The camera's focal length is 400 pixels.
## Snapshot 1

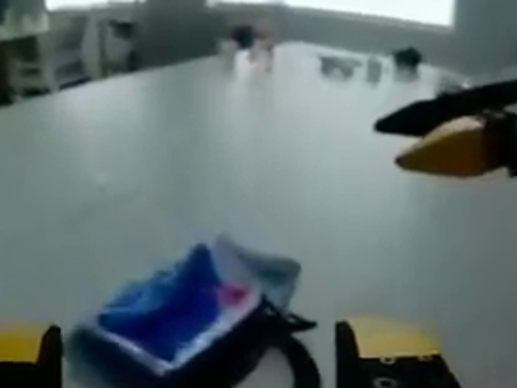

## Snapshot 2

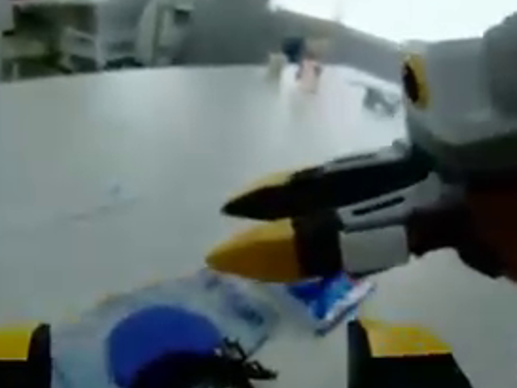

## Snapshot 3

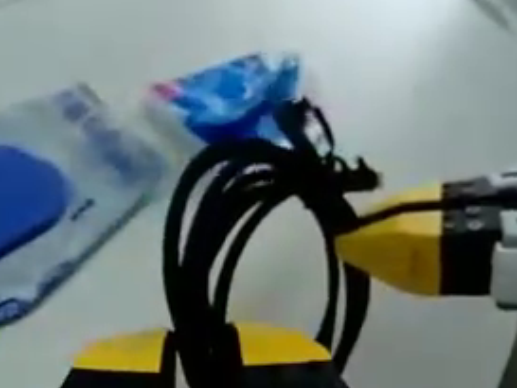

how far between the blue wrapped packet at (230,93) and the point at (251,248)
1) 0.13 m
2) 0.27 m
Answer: 1
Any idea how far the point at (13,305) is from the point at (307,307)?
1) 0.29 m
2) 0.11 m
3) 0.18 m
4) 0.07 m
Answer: 3
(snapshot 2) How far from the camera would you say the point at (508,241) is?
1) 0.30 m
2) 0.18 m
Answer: 2
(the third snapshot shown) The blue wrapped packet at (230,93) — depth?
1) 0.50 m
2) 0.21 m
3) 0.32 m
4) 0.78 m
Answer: 3
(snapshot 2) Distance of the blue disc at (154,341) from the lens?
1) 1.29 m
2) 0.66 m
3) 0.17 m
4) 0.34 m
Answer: 4
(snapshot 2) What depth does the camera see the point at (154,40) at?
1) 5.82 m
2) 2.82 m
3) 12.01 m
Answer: 2
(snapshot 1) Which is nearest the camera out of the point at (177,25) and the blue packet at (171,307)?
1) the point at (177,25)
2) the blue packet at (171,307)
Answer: 2
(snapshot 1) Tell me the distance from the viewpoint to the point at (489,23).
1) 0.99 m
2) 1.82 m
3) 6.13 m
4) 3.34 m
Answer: 2
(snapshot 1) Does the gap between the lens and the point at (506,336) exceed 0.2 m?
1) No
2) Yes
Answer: 2
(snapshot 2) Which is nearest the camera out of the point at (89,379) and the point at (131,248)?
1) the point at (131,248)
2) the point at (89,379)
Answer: 2
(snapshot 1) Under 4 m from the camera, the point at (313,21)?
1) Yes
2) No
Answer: 1
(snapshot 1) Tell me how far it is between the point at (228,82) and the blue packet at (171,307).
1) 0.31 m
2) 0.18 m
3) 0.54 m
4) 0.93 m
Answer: 4
